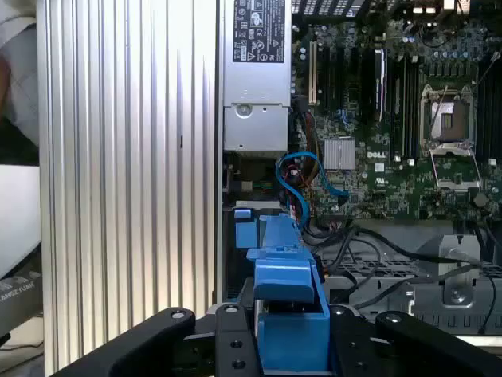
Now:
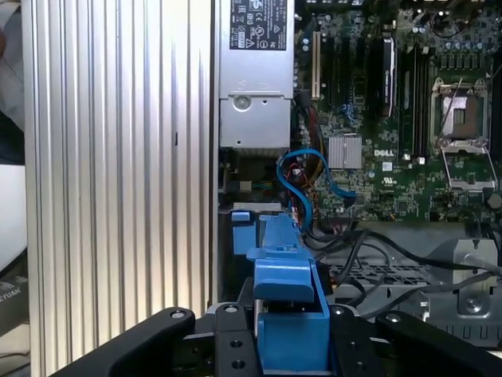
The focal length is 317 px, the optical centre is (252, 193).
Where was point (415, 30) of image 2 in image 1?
[405, 40]
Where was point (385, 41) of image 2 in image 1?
[376, 51]
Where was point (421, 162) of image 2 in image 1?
[411, 164]
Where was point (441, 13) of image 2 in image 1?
[429, 25]
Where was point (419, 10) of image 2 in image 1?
[409, 22]
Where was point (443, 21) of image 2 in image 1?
[431, 31]
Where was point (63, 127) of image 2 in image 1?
[75, 131]
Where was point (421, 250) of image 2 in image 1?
[410, 246]
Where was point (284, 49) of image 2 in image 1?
[282, 61]
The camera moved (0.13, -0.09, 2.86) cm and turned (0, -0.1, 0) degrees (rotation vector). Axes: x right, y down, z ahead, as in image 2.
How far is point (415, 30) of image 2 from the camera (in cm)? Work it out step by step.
Same point in image 1: (405, 40)
Lens distortion: small
With the camera's turn undone = (405, 40) rotated by (0, 0.1, 0) degrees = (406, 40)
Shift in y = 40 − 30 = 10 px
Pixels from centre = 40 − 193 = -153 px
Depth = (focal length × move down − pixels from centre × move ahead) ÷ shift = (317 × (-0.09) − (-153) × 2.86) ÷ 10 = (-28.53 − (-437.58)) ÷ 10 = 409.05 ÷ 10 = 40.9 cm
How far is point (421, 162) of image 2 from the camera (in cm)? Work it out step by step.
Same point in image 1: (411, 164)
Lens distortion: small
With the camera's turn undone = (411, 164) rotated by (0, 0.1, 0) degrees = (412, 164)
Shift in x = 412 − 421 = -9 px, too small to triangulate
Depth by eye ≈ 41.3 cm
